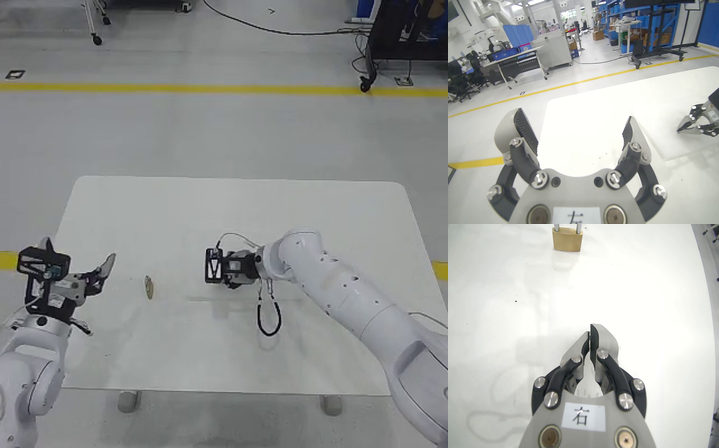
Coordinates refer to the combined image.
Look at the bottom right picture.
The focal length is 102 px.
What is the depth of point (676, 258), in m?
0.225
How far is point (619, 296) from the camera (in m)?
0.179
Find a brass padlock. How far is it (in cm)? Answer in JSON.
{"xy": [567, 242], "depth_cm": 15.3}
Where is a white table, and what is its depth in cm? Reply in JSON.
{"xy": [648, 287], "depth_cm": 19.5}
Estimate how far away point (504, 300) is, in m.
0.141
